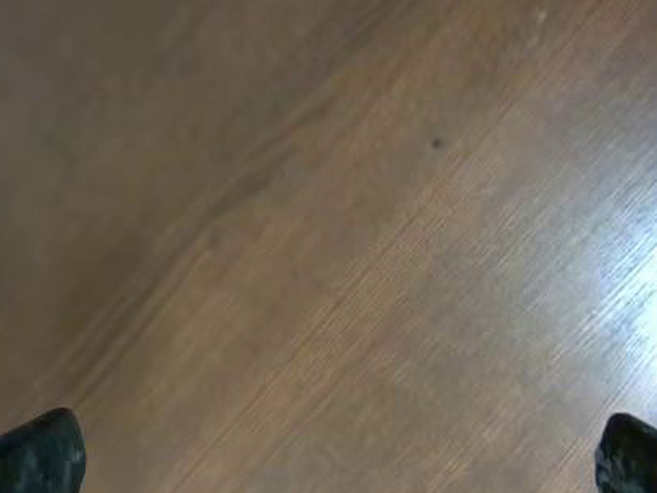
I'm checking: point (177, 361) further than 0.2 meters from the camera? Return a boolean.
true
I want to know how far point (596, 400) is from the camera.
around 0.274 meters
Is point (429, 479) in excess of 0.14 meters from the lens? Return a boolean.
true
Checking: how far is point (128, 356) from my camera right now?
around 0.296 meters
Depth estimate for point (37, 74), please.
around 0.304 meters
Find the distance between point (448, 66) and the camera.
around 0.284 meters
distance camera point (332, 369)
around 0.286 meters
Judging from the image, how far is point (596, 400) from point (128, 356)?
around 0.259 meters
